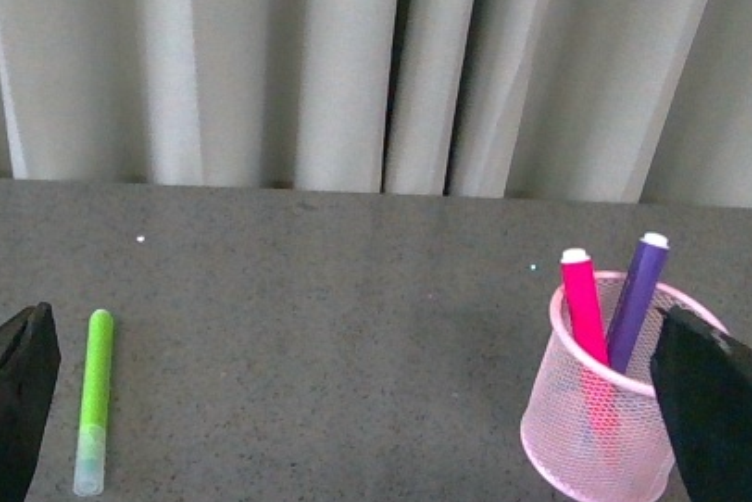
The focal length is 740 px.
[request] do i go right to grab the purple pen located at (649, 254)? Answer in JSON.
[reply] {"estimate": true}
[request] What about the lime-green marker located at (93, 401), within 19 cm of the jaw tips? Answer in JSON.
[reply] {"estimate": false}
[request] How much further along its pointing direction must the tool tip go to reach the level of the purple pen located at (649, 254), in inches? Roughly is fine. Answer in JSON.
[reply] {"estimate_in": 9}
